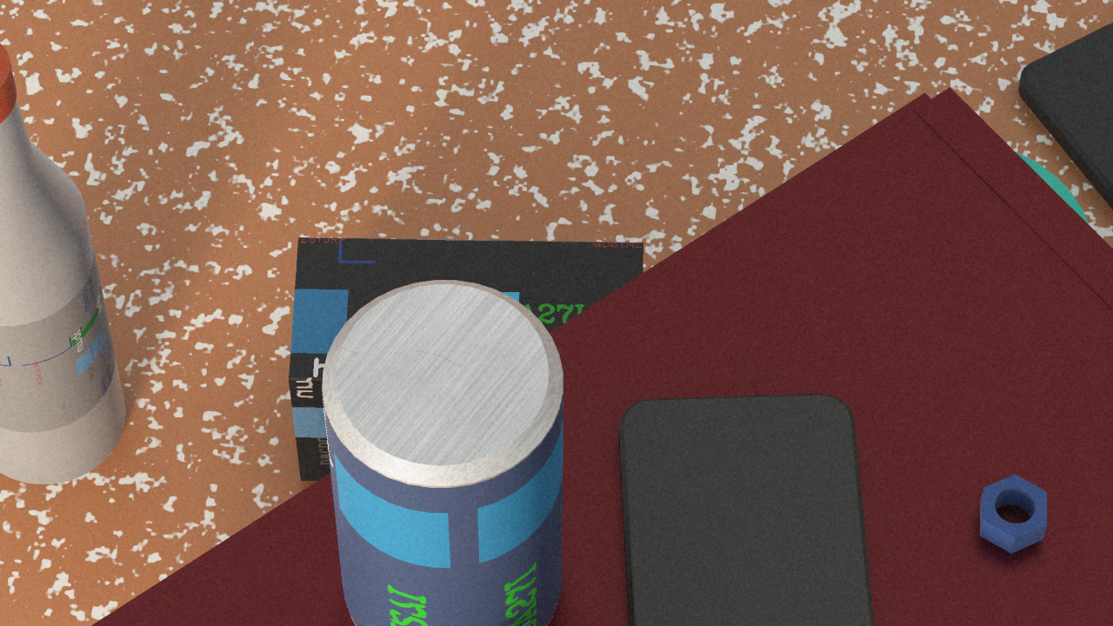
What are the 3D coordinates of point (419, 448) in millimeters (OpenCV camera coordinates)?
(-37, 36, 928)

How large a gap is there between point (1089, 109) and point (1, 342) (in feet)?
1.52

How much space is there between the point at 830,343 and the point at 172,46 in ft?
1.50

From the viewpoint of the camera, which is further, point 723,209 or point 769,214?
point 723,209

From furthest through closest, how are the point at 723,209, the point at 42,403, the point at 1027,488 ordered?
1. the point at 723,209
2. the point at 42,403
3. the point at 1027,488

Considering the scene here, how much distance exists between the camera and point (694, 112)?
1.44 meters

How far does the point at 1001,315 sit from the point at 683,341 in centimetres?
10.2

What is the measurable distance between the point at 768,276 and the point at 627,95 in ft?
1.14

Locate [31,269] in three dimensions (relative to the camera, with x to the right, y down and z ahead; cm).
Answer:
(-18.6, -1.6, 122.1)

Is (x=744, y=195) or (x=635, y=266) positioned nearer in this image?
(x=635, y=266)

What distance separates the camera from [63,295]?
124.2 centimetres

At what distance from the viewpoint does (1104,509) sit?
41.66 inches

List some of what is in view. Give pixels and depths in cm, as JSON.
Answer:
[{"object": "nut", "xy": [1017, 496], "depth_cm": 105.4}]

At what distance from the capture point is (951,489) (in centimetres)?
106.2

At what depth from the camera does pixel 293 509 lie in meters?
1.06

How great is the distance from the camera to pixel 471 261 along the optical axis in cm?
130.4

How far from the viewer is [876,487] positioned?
106.2cm

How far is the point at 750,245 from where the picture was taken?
1110mm
